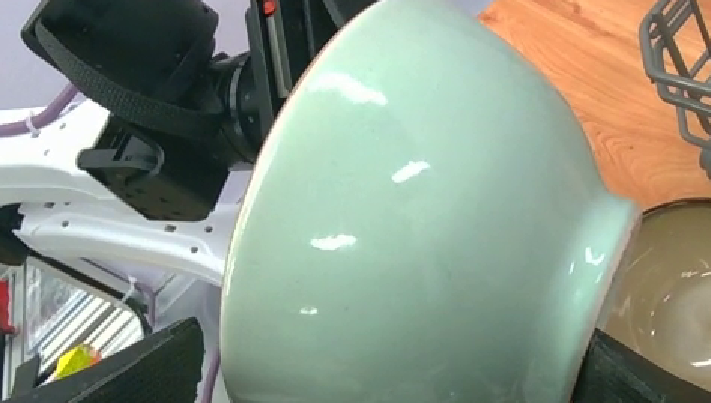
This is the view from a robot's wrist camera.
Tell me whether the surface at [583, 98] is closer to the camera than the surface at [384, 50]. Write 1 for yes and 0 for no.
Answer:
0
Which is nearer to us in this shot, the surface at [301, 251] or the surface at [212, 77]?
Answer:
The surface at [301, 251].
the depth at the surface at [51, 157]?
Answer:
Approx. 397 mm.
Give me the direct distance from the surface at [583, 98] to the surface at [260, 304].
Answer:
Approx. 505 mm.
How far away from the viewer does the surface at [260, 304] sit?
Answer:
Approx. 118 mm.
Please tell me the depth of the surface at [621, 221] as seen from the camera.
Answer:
Approx. 127 mm.
